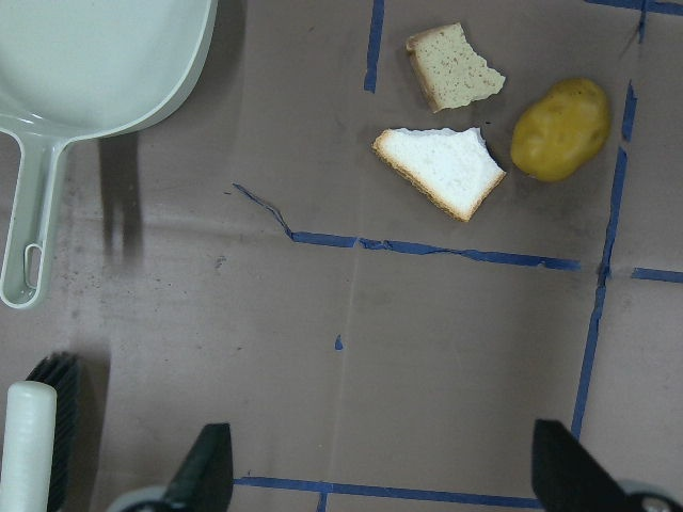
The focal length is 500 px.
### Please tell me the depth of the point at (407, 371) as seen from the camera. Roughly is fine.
18 inches

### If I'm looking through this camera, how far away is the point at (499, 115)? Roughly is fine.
17 inches

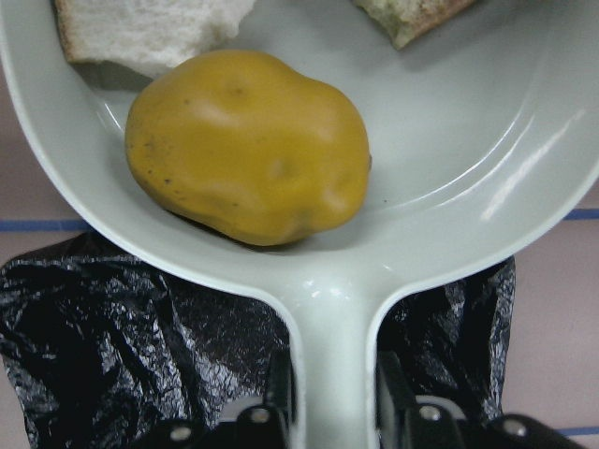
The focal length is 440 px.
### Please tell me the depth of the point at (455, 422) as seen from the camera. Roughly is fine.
4 inches

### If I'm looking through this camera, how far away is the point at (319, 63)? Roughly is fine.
8 inches

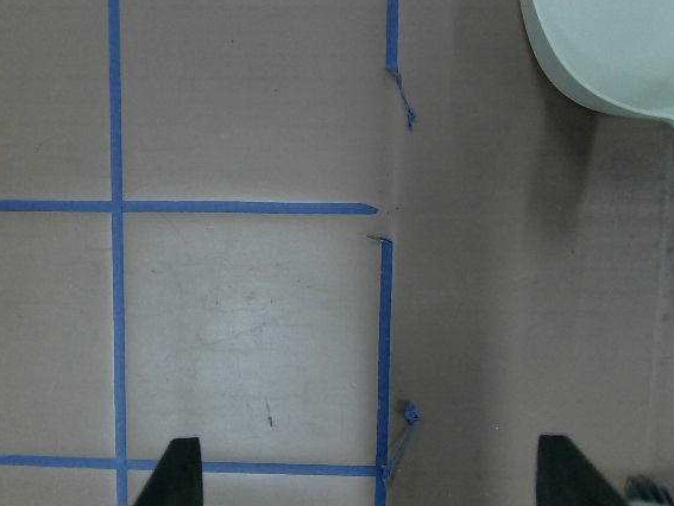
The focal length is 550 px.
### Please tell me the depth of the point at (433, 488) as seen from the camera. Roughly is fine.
20 inches

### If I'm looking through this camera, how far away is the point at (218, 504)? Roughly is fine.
20 inches

